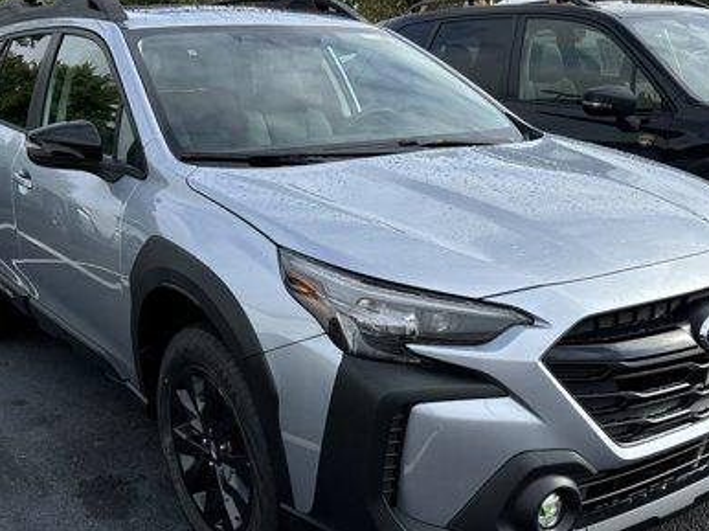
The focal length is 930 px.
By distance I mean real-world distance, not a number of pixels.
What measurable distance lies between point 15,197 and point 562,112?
9.83ft

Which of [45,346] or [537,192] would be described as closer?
[537,192]

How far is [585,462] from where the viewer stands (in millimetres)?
2156

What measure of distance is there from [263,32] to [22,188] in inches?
47.4

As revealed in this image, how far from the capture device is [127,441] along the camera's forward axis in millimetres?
3897

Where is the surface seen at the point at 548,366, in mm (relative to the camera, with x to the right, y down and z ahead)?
(450, 235, 2152)

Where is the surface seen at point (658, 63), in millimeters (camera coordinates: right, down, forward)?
(1589, -1054, 4884)

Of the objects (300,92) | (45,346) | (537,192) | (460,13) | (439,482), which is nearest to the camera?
(439,482)

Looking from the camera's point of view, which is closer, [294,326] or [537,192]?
[294,326]

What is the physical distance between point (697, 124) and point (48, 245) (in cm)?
313

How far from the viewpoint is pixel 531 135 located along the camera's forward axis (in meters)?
3.70

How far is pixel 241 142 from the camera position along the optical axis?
3.13 metres

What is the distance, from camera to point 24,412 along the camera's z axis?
4232mm

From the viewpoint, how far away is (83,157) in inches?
124

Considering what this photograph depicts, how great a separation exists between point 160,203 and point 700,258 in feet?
5.24

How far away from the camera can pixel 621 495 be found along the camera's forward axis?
2289mm

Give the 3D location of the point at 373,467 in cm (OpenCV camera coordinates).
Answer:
(5, 47, 217)

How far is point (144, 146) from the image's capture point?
3087 millimetres

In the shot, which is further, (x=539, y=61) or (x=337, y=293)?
(x=539, y=61)

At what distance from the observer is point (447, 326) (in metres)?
2.20

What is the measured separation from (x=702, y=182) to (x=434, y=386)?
5.00ft

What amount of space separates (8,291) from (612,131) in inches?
126

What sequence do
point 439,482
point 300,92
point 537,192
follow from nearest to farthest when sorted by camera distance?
point 439,482 → point 537,192 → point 300,92
